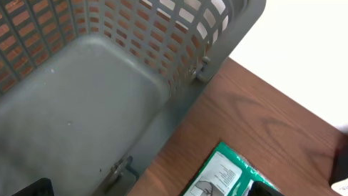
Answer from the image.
Robot, how far forward along the tool axis is the basket at <86, 89> from your fingertips?
[A] 36.0 cm
[B] 23.8 cm
-> [A]
